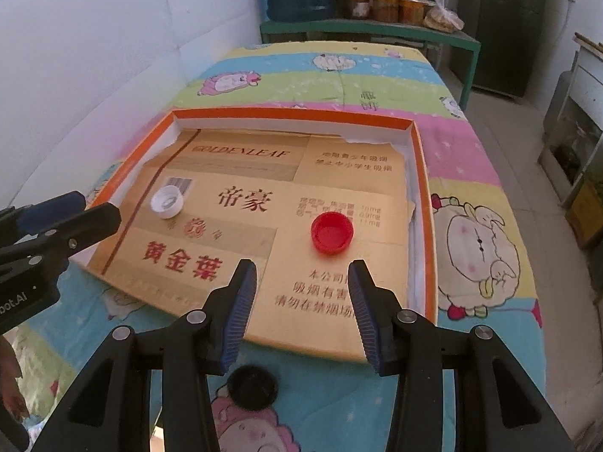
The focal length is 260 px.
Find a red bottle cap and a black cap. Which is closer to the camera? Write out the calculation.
Red bottle cap: pixel (332, 233), depth: about 19.4 cm
Black cap: pixel (252, 385), depth: about 12.3 cm
Depths: 12.3 < 19.4
Answer: black cap
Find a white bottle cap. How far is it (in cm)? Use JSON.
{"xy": [167, 201], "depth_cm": 21.8}
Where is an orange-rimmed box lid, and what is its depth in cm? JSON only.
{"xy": [418, 179], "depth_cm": 21.0}
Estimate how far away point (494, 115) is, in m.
1.328
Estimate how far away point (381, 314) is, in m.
0.080
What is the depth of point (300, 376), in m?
0.134
